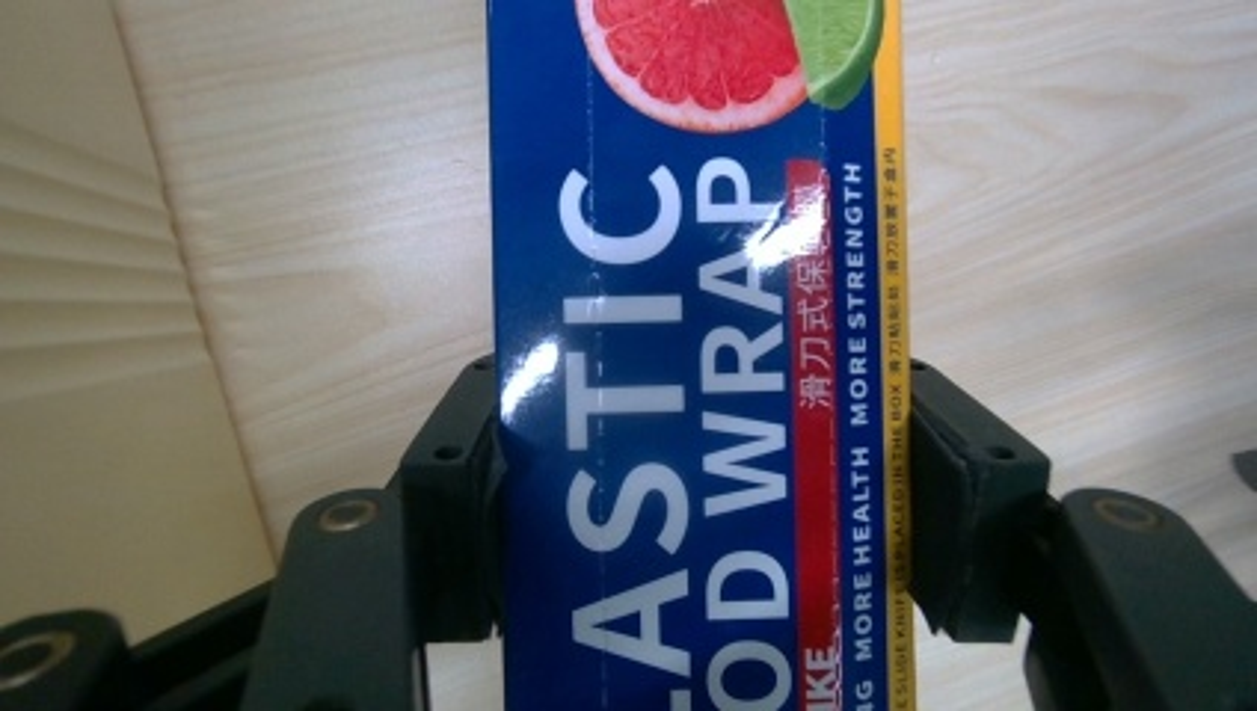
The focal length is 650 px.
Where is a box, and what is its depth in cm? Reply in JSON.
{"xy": [698, 368], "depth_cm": 8.0}
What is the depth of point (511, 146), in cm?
8.0
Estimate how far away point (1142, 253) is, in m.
0.264
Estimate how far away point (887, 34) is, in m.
0.082
